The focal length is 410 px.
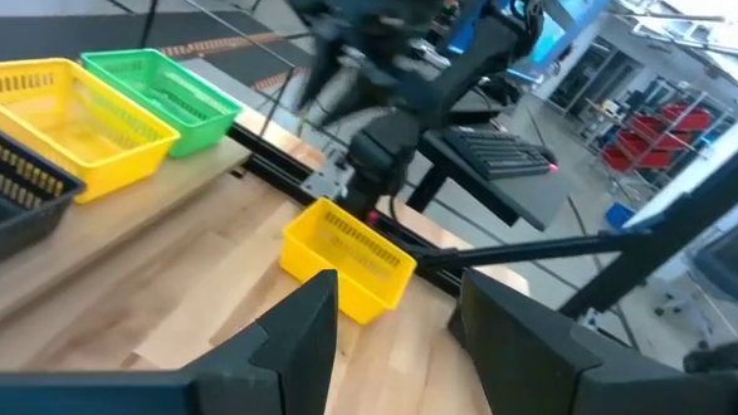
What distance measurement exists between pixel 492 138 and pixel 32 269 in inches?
40.93

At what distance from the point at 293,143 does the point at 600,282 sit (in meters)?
0.544

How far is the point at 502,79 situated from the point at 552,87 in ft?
12.810

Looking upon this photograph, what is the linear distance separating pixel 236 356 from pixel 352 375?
0.405m

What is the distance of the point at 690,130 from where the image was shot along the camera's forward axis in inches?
164.80

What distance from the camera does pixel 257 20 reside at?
4.212m

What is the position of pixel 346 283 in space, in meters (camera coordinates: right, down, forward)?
(-0.026, 0.086, 0.457)

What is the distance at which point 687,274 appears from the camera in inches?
147.69

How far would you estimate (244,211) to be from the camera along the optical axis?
1.808 feet

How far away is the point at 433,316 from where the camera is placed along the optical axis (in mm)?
577

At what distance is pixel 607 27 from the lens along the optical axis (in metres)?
4.382

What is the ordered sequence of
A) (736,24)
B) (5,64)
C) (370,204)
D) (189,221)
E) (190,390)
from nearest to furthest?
(190,390) → (5,64) → (189,221) → (370,204) → (736,24)

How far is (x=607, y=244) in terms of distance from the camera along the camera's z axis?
1.808 ft

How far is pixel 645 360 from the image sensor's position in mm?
61

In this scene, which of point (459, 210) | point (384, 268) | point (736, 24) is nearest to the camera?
point (384, 268)

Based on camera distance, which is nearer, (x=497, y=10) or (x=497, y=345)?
(x=497, y=345)

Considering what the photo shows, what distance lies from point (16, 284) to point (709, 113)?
5379 mm

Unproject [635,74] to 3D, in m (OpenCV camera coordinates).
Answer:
(2.768, -1.376, 4.251)

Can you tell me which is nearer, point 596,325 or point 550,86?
point 596,325

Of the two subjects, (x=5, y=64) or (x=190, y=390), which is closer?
(x=190, y=390)

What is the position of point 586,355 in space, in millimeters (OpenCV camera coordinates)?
(33, 23, 62)

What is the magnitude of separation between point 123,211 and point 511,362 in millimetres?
415

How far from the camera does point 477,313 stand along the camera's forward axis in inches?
3.67
